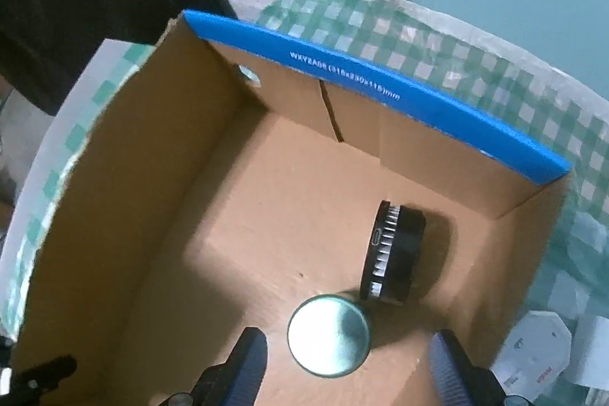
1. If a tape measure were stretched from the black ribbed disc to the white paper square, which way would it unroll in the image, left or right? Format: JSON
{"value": "right"}
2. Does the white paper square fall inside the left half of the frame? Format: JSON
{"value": "no"}
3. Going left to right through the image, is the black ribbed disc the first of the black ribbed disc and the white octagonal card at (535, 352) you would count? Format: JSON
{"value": "yes"}
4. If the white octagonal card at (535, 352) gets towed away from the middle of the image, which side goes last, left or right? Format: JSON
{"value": "left"}
